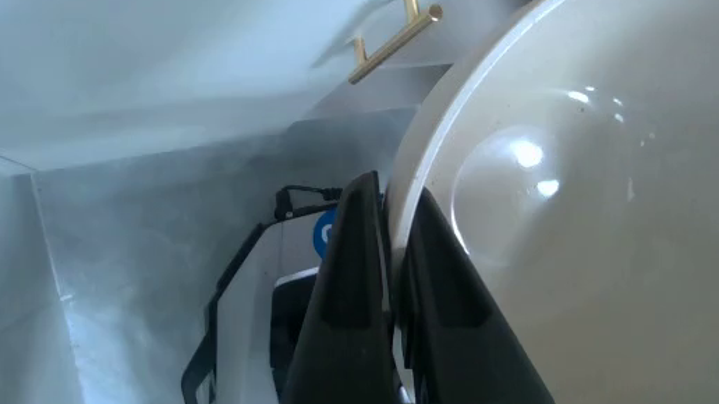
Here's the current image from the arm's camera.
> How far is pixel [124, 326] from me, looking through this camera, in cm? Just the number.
78.2
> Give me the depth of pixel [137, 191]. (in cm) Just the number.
77.0
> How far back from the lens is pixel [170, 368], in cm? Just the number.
82.5
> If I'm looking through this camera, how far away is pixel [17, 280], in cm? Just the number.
58.6
